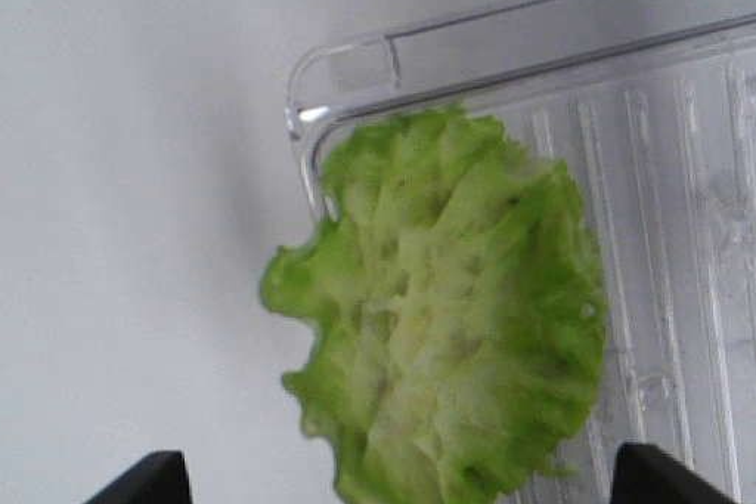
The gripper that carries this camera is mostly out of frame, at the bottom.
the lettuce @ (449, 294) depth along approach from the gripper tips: 51 millimeters.
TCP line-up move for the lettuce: 12 millimeters to the right / 18 millimeters up.
